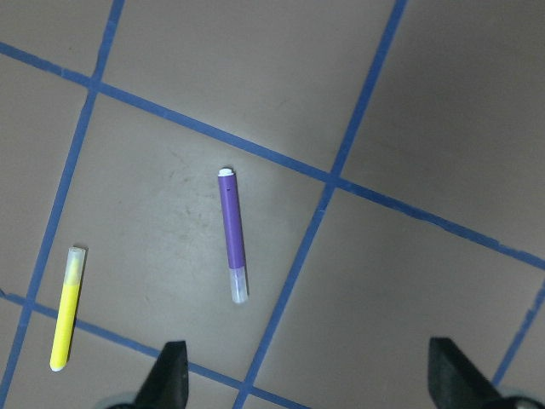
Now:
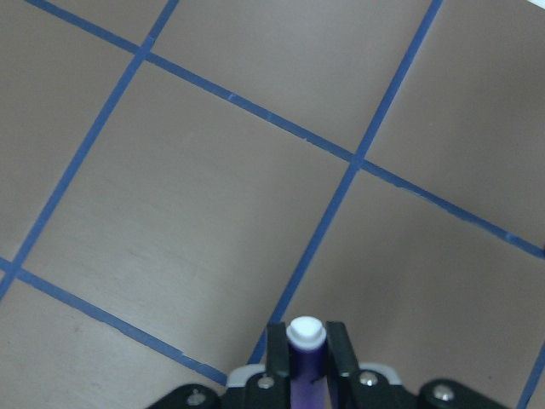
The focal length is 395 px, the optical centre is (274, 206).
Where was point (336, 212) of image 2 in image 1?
out of view
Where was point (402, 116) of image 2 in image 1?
out of view
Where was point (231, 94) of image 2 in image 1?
out of view
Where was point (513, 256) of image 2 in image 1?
out of view
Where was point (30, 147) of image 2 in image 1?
[331, 54]
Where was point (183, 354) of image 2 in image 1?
[496, 243]
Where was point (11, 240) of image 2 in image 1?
[325, 152]
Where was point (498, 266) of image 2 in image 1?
out of view
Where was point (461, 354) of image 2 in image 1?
out of view
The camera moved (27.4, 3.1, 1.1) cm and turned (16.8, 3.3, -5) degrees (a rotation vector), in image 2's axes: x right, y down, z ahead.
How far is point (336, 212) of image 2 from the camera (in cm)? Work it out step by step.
In image 1: out of view, so can't triangulate
Depth by eye ≈ 38.3 cm
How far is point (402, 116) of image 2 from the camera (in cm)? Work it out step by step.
In image 1: out of view, so can't triangulate
Depth by eye ≈ 39.7 cm
